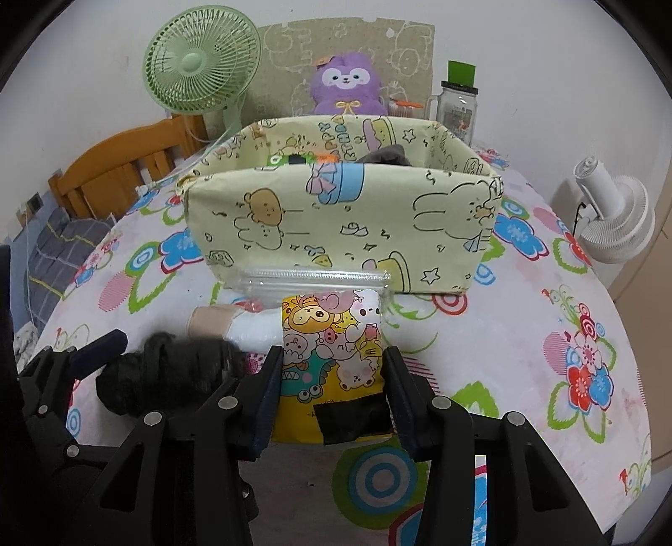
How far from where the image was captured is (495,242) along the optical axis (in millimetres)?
225

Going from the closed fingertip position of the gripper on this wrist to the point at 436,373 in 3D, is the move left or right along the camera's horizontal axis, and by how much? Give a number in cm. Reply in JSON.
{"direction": "right", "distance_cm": 6.3}

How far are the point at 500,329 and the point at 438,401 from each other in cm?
12.5

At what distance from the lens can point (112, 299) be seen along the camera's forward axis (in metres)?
0.201

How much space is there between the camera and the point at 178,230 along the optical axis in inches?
10.58

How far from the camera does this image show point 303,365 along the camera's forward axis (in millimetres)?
107

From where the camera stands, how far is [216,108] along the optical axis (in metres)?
0.338

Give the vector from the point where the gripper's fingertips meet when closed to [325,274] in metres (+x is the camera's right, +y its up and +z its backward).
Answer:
(-0.006, 0.044, -0.033)

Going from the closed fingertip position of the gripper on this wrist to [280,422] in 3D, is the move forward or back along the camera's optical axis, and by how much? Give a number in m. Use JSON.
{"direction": "back", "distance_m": 0.034}

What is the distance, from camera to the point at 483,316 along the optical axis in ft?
0.561

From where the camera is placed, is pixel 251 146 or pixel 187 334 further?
pixel 251 146

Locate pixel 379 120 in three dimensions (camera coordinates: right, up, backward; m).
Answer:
(0.044, 0.165, -0.214)

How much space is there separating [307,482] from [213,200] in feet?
0.533

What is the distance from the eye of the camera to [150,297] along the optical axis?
0.200 m

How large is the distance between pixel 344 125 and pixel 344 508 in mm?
301

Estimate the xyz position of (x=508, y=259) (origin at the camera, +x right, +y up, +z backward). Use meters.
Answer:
(0.169, 0.027, -0.209)

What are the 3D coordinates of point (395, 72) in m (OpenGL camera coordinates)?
(0.132, 0.466, -0.403)

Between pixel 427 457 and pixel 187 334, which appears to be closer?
pixel 427 457

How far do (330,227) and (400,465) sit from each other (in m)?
0.137

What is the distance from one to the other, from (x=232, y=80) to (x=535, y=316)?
1.655 feet

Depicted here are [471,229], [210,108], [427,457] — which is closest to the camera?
[427,457]

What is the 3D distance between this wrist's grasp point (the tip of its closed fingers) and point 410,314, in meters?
0.073

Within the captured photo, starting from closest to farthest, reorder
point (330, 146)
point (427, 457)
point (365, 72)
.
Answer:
point (427, 457)
point (330, 146)
point (365, 72)

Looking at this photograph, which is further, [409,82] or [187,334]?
[409,82]

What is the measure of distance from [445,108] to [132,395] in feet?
1.842

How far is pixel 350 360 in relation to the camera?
108mm

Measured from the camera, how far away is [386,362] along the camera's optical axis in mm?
104
